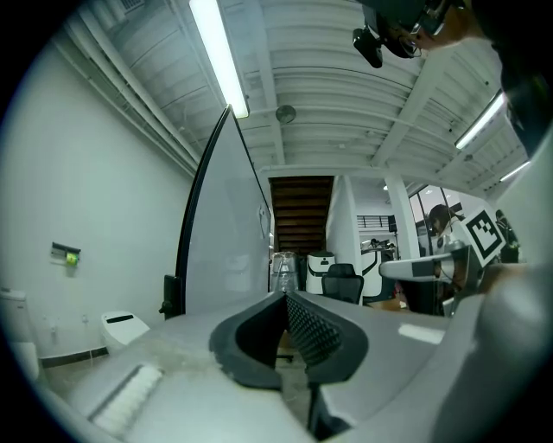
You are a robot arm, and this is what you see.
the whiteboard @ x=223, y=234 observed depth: 0.42 m
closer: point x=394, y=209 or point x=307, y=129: point x=307, y=129
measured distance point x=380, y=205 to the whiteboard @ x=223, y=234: 4.53 m
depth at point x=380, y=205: 3.43 m
